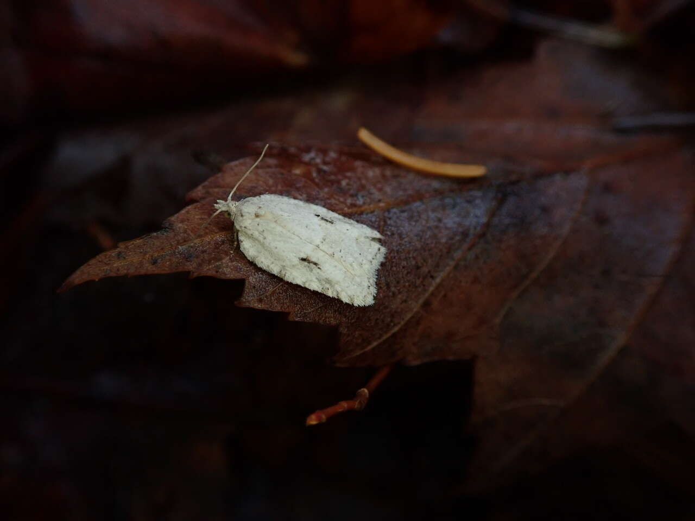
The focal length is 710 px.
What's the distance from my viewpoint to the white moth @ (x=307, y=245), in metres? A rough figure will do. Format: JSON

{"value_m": 0.05}

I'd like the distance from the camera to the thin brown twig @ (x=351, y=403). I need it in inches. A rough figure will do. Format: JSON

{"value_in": 2}

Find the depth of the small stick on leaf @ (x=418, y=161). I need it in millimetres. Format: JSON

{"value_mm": 62}

